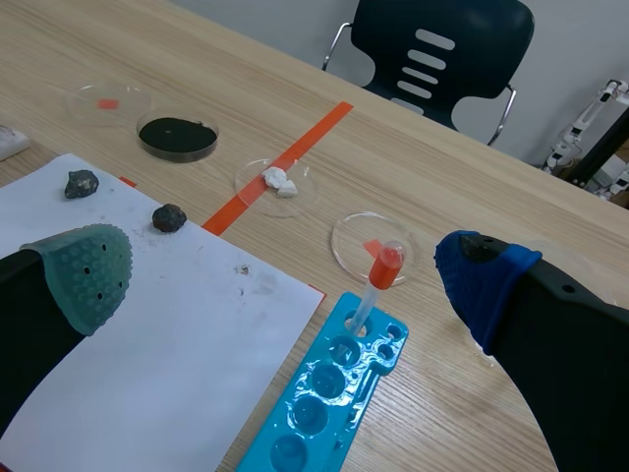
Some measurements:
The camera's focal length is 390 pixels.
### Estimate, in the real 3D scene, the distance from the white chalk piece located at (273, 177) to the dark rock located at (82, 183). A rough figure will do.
0.18 meters

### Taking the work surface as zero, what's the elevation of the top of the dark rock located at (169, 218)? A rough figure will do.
0.02 meters

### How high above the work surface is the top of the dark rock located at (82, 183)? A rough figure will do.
0.02 meters

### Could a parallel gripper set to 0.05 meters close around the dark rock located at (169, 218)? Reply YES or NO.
YES

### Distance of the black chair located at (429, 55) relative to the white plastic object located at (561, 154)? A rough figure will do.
0.96 meters

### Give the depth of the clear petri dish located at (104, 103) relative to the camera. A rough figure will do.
0.44 meters

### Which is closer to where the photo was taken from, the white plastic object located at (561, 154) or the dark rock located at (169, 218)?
the dark rock

